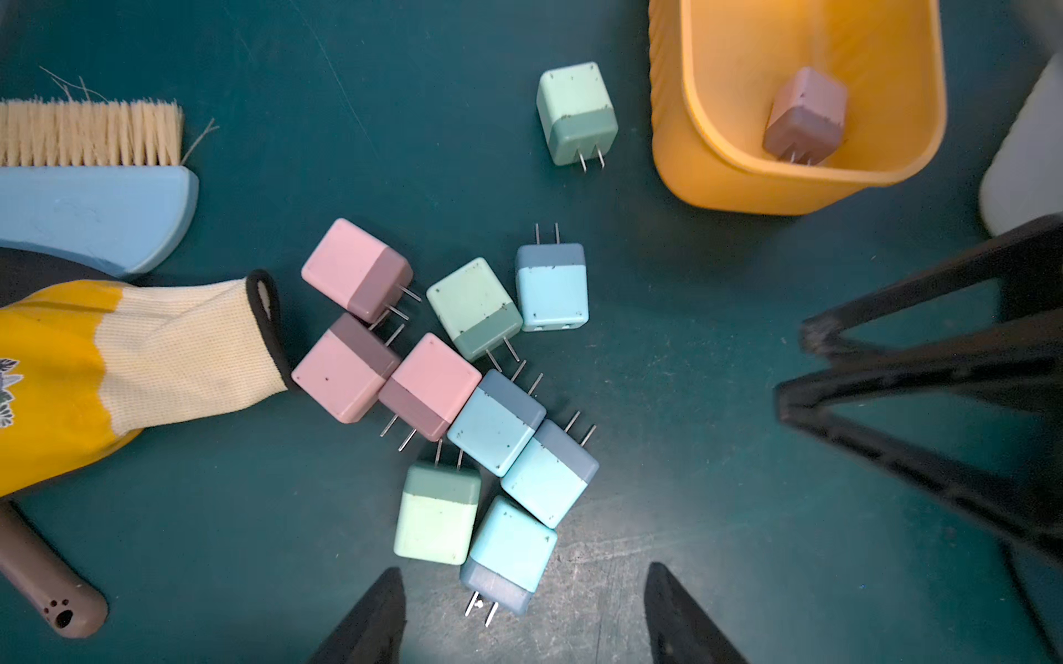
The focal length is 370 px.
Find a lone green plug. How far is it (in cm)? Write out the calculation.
Position in the image: (574, 112)
Edge pixels: (542, 127), (613, 109)
Apparent span = √((613 - 542)² + (127 - 109)²) = 73 px
Actual span ≈ 4.5 cm
Depth = focal length · actual span / apparent span = 370 · 4.5 / 73 = 22.8 cm
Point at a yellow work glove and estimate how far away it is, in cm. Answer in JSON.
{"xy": [86, 368], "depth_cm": 17.7}
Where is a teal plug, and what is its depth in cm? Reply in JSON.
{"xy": [509, 551], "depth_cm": 20.5}
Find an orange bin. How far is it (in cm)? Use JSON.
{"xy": [690, 173], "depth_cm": 22.5}
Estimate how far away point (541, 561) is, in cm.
20.7
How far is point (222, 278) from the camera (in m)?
0.223
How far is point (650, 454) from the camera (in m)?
0.244
